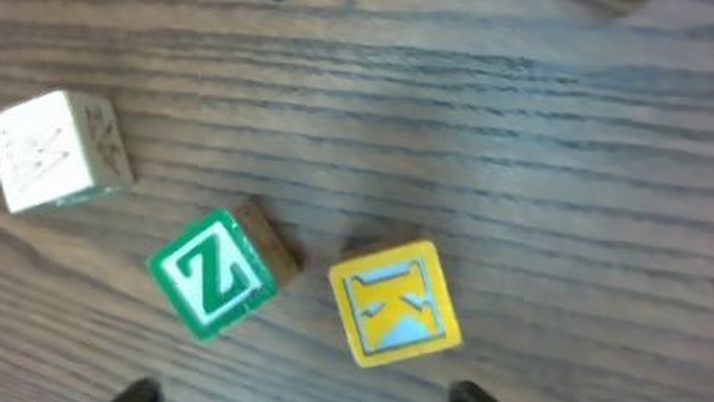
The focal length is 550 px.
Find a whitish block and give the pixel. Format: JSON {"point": [56, 150]}
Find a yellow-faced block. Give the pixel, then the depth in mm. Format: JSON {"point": [396, 302], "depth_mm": 149}
